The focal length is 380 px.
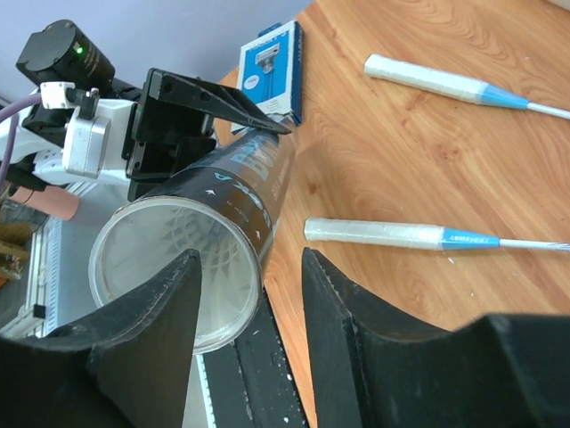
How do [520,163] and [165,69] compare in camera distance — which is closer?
[520,163]

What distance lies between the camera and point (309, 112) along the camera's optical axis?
23.04 inches

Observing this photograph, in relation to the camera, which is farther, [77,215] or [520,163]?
[77,215]

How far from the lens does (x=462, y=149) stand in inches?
17.36

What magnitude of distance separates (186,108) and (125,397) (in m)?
0.30

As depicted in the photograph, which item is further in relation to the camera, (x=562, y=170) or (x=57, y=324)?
(x=57, y=324)

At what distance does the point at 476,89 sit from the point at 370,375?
0.45 metres

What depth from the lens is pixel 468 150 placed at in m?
0.44

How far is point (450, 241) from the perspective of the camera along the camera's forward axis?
1.271 ft

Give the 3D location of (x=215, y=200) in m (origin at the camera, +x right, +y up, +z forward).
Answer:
(-0.028, 0.006, 0.152)

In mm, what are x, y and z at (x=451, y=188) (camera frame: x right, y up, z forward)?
(180, 28, 431)

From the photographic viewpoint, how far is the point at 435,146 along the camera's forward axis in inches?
18.06

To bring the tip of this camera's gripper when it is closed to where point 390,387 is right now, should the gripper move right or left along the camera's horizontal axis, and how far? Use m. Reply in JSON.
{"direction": "right", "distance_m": 0.034}

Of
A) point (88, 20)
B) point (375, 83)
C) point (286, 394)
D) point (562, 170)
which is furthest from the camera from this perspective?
point (88, 20)

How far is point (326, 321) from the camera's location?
0.320 ft

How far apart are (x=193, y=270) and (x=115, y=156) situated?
0.731ft

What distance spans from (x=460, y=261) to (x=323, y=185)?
0.19 m

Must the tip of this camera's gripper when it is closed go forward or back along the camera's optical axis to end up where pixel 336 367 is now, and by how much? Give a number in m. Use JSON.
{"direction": "back", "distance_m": 0.060}

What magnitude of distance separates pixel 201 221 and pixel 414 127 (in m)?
0.39

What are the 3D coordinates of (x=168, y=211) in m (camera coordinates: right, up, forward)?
(-0.049, 0.001, 0.156)

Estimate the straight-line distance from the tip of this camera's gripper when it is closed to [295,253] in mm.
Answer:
357

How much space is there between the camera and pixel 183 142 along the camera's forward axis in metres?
0.35

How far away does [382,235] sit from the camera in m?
0.43

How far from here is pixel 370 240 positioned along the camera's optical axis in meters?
0.44

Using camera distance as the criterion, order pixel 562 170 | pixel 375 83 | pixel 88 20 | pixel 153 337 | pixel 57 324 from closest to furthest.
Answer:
pixel 153 337 < pixel 562 170 < pixel 375 83 < pixel 88 20 < pixel 57 324

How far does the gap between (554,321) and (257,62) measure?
67.2 centimetres

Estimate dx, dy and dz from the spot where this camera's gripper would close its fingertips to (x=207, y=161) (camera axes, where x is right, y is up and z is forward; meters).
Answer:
(-0.023, 0.045, 0.055)
